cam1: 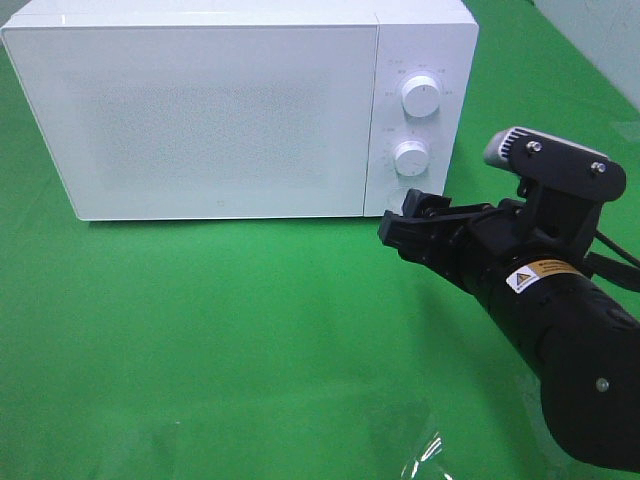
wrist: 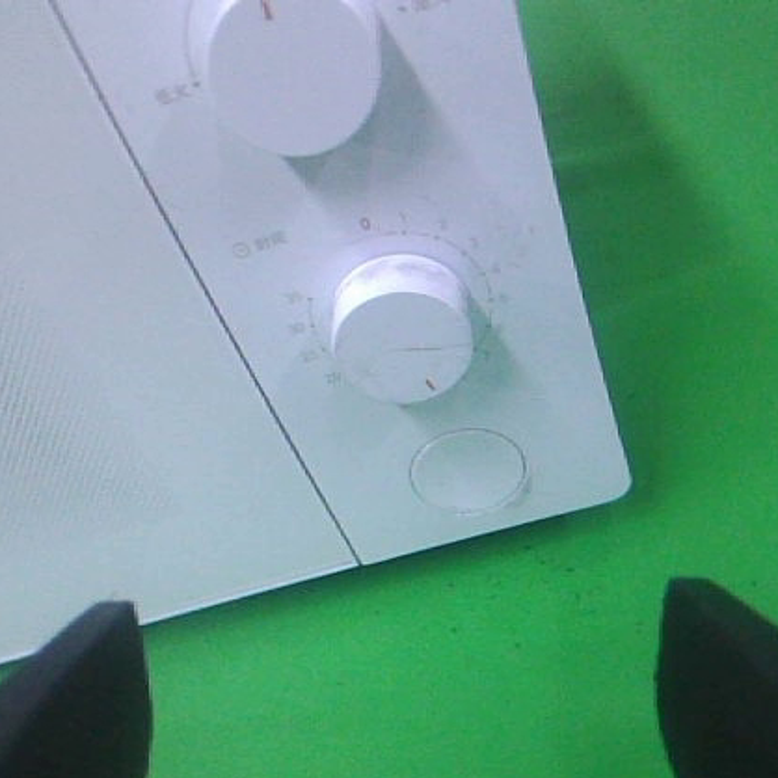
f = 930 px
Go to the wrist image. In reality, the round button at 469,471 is 3.6 cm wide.
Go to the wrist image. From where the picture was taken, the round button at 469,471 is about 28.6 cm away.
